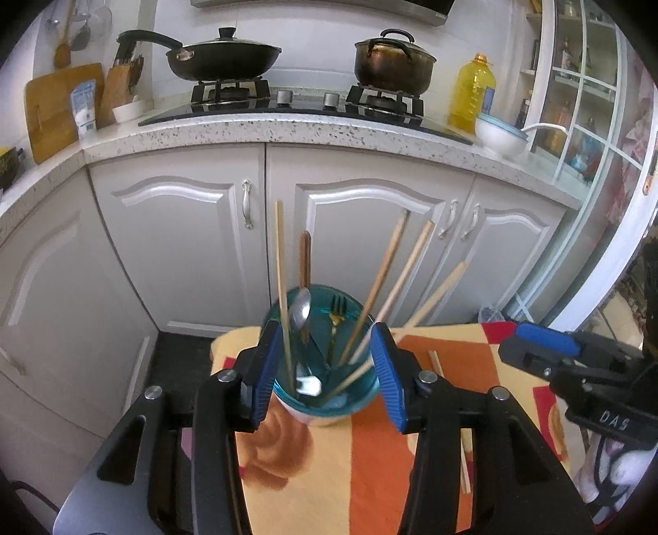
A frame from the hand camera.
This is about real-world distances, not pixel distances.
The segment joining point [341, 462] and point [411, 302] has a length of 579mm.
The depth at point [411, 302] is 747mm.
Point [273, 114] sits 392mm from the camera.
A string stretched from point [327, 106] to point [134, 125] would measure 459mm.
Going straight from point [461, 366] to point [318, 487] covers 282mm.
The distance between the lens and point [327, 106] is 453mm.
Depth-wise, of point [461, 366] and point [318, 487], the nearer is point [318, 487].
